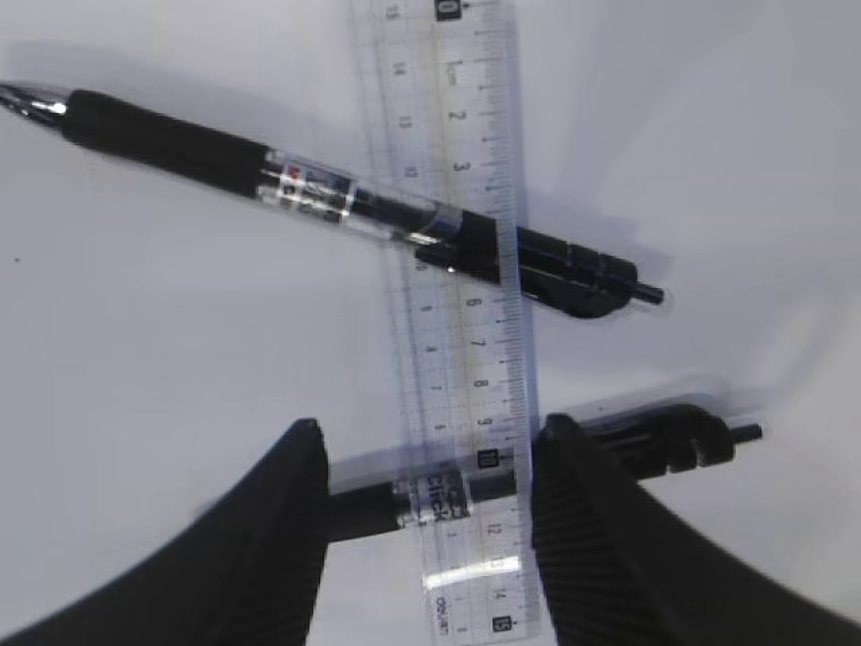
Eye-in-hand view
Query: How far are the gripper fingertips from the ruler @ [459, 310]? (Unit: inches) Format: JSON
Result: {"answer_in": 1.6}
